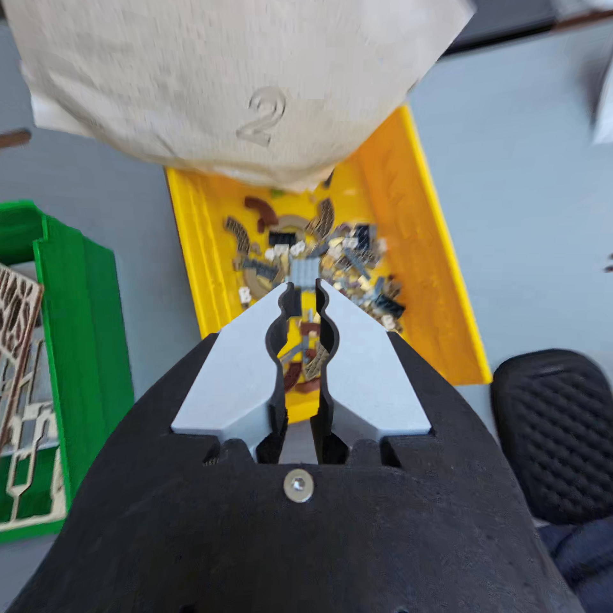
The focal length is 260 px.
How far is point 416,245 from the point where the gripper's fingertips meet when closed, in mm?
149

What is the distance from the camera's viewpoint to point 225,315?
0.25m

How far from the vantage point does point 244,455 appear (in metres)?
0.06

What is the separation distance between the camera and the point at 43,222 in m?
0.22

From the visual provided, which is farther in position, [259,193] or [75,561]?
[259,193]

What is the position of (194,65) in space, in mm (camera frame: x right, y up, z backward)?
(-64, 138, -148)

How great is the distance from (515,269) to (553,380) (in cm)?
13.0

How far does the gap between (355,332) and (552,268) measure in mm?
356

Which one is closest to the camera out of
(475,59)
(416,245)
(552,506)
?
(416,245)

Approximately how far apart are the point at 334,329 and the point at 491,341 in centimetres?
29.4

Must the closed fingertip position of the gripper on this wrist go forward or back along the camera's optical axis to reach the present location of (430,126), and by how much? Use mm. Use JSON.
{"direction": "forward", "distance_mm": 173}

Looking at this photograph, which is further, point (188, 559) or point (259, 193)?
point (259, 193)

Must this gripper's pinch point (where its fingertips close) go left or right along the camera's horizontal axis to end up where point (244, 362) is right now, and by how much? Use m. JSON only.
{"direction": "left", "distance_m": 0.020}

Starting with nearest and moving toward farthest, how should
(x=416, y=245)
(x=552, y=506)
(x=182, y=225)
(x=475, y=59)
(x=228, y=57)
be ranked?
(x=228, y=57) < (x=182, y=225) < (x=416, y=245) < (x=552, y=506) < (x=475, y=59)

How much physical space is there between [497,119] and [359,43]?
27.6cm

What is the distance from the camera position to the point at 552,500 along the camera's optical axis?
0.28 m

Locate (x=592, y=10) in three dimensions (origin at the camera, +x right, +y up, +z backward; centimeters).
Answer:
(37.5, 38.8, -33.7)

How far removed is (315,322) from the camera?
0.30 meters

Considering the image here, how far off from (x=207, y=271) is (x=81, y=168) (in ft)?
0.82

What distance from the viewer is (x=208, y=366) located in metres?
0.08

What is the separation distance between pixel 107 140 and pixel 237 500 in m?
0.24

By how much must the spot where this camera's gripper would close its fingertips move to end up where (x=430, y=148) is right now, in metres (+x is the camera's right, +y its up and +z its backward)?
(0.157, 0.184, -0.171)

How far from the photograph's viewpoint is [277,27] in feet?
0.46

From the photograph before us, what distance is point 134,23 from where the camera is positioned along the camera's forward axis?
0.13 metres

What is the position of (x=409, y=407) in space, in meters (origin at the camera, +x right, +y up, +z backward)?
(0.028, -0.027, -0.069)

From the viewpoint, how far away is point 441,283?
0.23m

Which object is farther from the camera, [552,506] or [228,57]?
[552,506]
